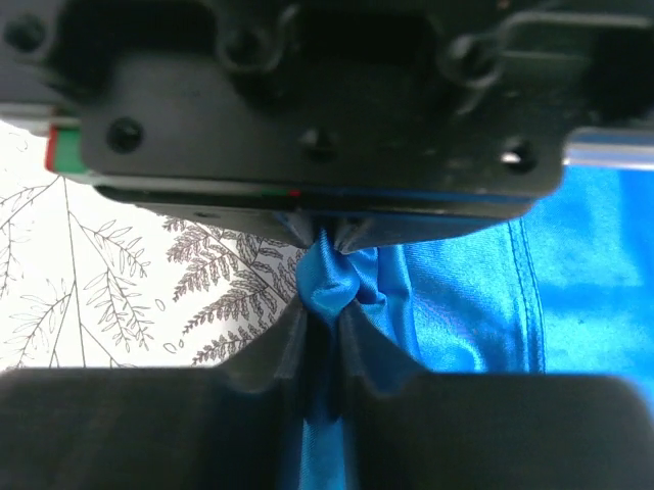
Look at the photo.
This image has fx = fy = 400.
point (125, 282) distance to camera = 5.7 inches
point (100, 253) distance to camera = 5.6 inches
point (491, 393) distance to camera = 1.3 inches
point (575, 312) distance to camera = 6.7 inches
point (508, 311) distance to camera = 6.4 inches
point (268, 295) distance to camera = 6.0 inches
